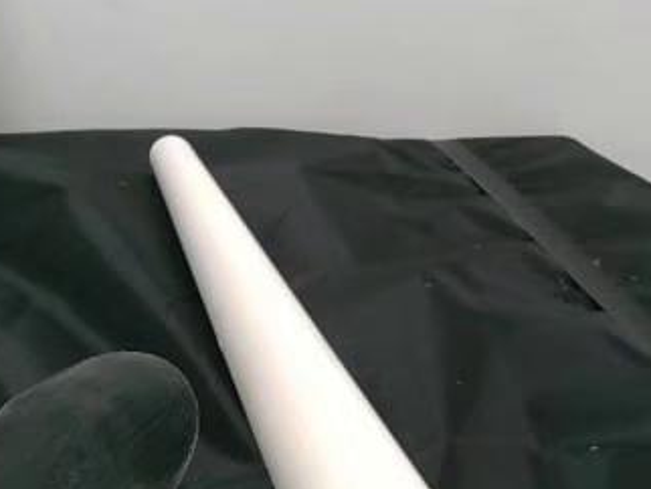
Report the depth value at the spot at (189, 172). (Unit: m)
The camera is 0.389 m from the spot at (189, 172).

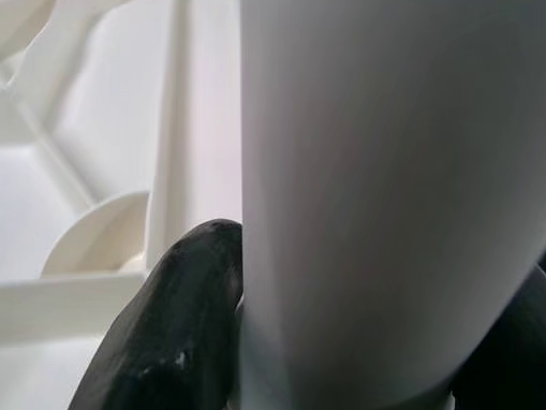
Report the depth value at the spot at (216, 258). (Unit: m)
The camera is 0.069 m from the spot at (216, 258).

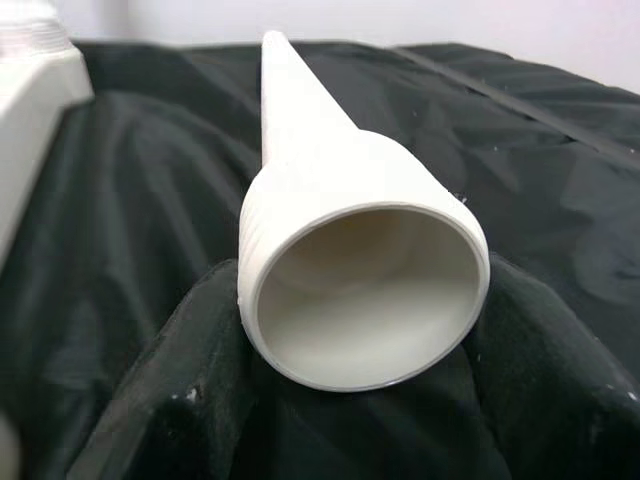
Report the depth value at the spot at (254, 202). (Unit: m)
The camera is 0.084 m from the spot at (254, 202).

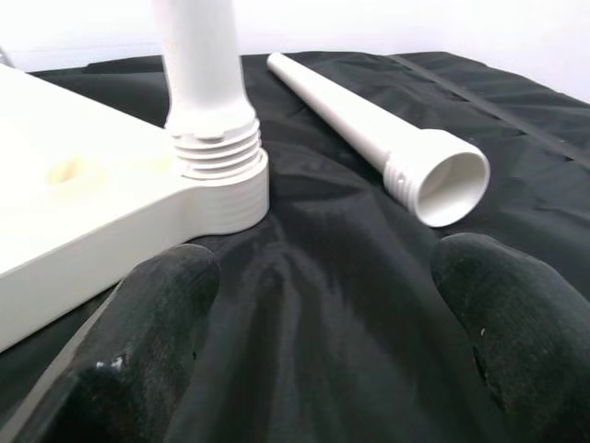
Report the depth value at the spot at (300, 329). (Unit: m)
The camera is 0.153 m from the spot at (300, 329).

